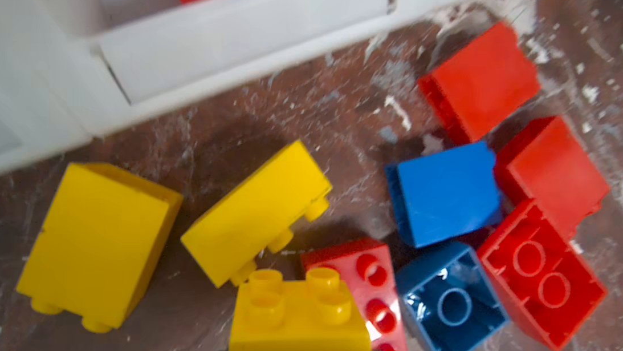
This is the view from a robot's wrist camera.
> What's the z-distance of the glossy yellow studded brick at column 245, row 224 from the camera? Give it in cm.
12.5
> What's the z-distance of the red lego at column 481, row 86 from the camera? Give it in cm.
15.6
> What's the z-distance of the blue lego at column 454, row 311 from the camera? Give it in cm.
15.0
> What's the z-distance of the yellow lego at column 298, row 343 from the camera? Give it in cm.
8.4
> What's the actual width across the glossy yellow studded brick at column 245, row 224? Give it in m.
0.025
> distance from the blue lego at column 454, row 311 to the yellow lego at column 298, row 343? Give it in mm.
91
